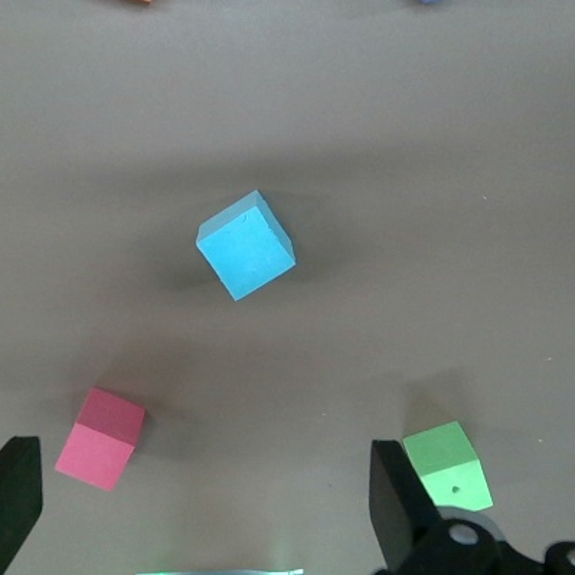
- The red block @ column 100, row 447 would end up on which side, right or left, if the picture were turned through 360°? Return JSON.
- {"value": "left"}
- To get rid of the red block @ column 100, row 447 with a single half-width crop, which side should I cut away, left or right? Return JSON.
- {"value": "left"}
